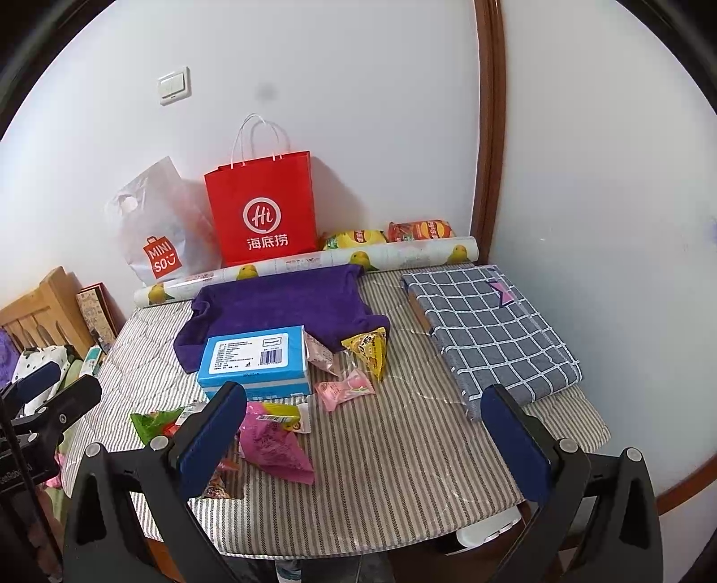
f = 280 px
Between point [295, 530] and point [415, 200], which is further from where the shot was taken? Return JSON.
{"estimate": "point [415, 200]"}
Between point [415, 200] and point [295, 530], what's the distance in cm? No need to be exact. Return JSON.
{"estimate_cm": 75}
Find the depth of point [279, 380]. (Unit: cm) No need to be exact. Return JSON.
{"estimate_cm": 34}
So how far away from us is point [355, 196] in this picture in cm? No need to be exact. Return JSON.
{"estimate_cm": 67}
